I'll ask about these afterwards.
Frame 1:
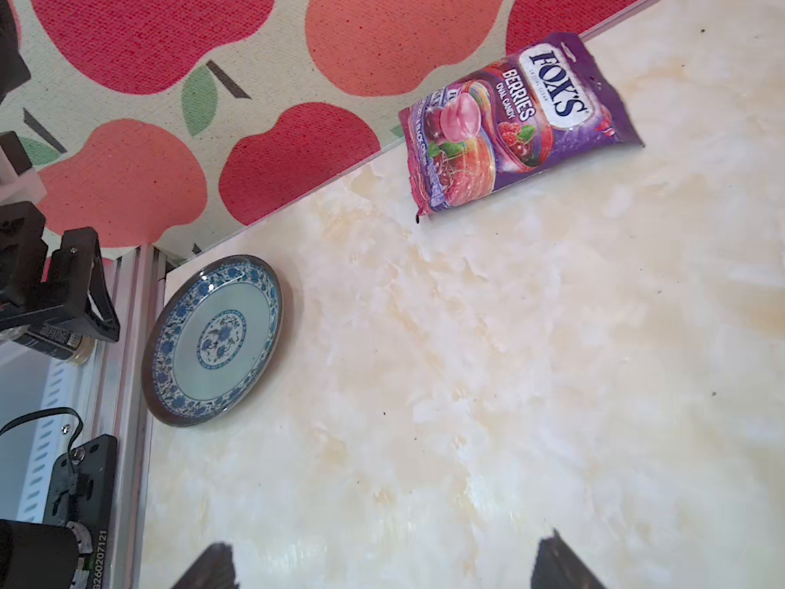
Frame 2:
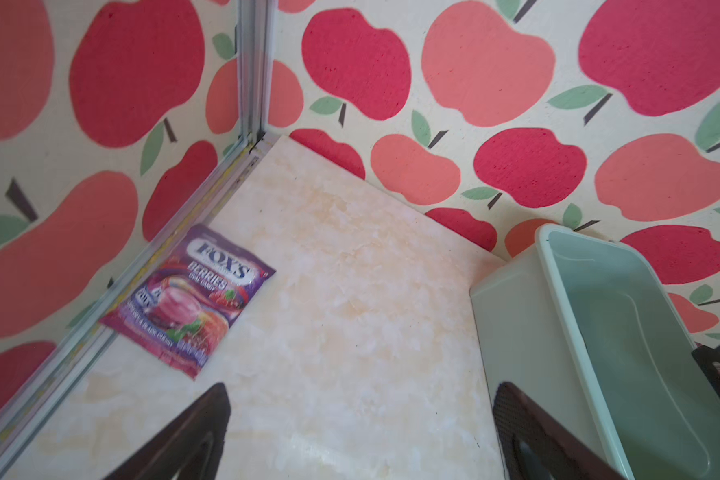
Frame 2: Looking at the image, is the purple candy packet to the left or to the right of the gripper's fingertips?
left
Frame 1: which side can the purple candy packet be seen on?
right
